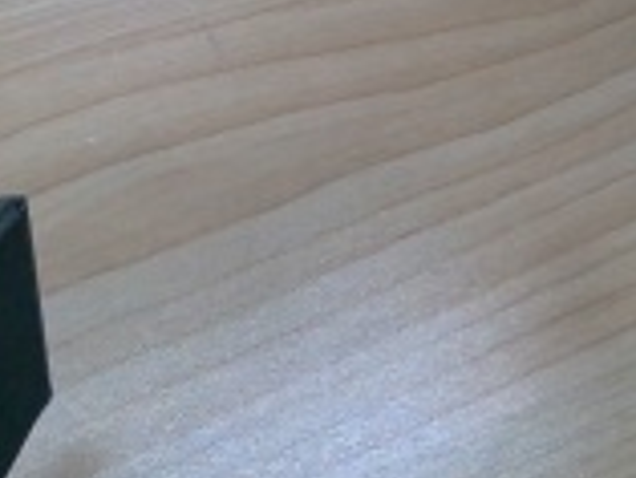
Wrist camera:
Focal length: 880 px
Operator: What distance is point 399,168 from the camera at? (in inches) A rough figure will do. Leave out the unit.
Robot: 6
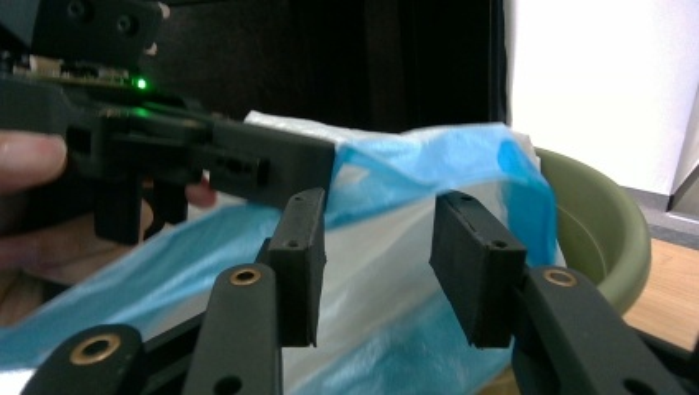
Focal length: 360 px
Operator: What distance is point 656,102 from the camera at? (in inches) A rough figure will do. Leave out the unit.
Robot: 54
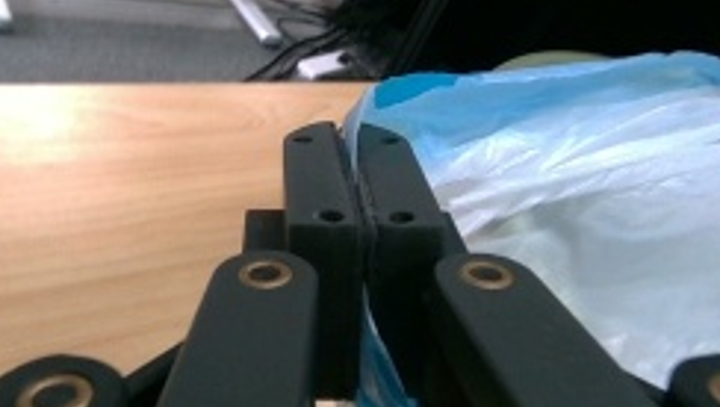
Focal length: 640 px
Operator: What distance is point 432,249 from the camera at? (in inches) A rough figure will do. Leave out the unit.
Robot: 3
